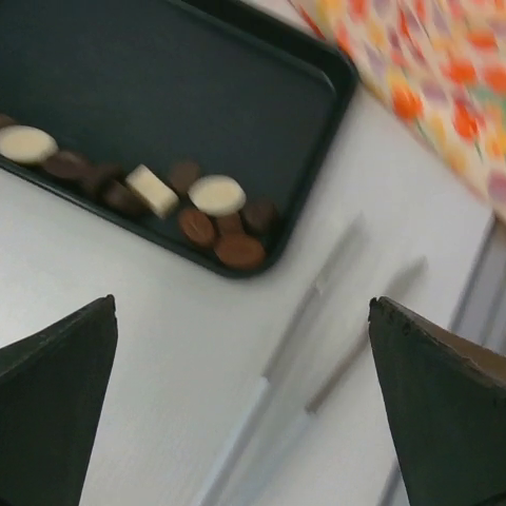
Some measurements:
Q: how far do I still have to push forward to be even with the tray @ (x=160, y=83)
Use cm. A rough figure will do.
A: ~28 cm
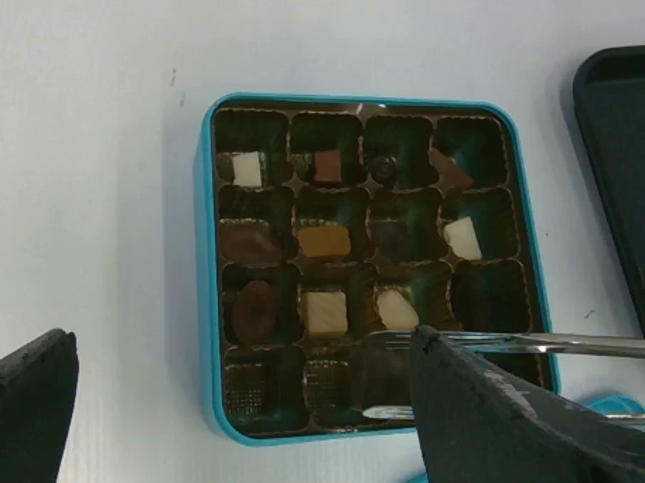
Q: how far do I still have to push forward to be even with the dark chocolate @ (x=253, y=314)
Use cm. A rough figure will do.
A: ~11 cm
